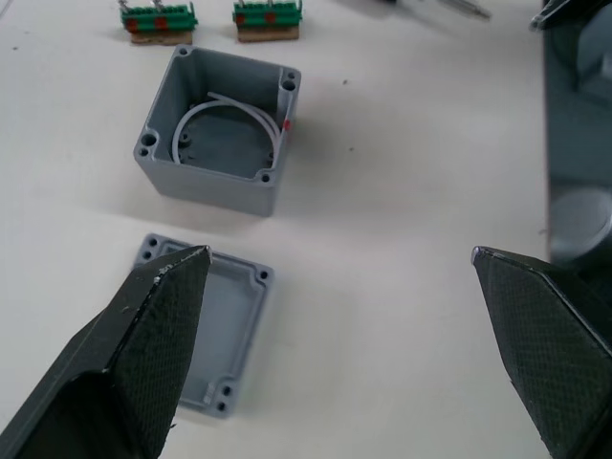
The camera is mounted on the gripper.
**Give the depth of the spot at <543, 51> relative to the camera.
a: 18.9 in b: 6.9 in c: 4.1 in d: 11.4 in**
d

**In this picture, how far from the camera is the spot at <162, 118>?
a: 8.1 in b: 5.5 in**
a

**How far apart are the spot at <218, 69> and the spot at <543, 51> in real space, point to point?
a: 3.7 in b: 16.2 in c: 9.9 in d: 6.1 in**
c

**how far away is the spot at <311, 251> from the spot at <162, 118>
a: 4.4 in b: 7.6 in**
a

**Checking: how far is the spot at <264, 275> from my camera right now?
a: 14.3 in b: 8.1 in c: 43.9 in d: 25.0 in**
b

**If I drew a straight line from the spot at <264, 275> to the spot at <256, 413>, how long would it be?
a: 0.3 in b: 0.6 in c: 1.2 in d: 2.7 in**
d

**Say the depth of the spot at <256, 413>.
a: 7.2 in b: 4.1 in**
a

**Find out if the spot at <311, 251> is farther than 5 in from the camera
a: Yes b: No**
a

